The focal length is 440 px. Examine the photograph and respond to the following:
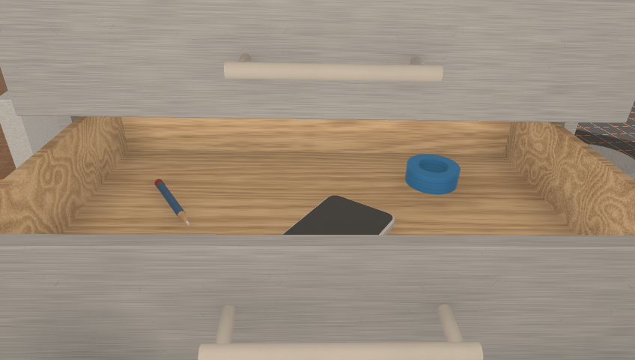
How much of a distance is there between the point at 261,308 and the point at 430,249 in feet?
0.328

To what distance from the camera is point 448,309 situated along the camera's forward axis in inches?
9.81

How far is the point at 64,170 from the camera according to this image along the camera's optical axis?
0.382 metres

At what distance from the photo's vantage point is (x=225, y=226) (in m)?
0.395

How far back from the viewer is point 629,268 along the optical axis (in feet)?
0.796

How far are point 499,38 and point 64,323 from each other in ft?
1.100

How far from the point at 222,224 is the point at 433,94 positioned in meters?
0.212

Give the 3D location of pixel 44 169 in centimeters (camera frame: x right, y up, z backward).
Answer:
(-21.8, 0.8, -35.2)

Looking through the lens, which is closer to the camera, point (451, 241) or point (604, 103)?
point (451, 241)

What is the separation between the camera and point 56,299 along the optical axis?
242mm

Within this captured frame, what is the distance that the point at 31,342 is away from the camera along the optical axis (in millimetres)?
257

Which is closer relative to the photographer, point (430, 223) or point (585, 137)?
point (430, 223)

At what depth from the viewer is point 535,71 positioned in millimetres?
327

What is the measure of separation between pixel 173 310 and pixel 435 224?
0.813 feet

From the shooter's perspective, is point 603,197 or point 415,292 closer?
point 415,292

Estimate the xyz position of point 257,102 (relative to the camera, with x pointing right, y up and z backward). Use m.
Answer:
(-0.045, 0.058, -0.332)

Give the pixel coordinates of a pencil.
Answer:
[171, 200]

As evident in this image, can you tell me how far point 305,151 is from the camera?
53.0cm
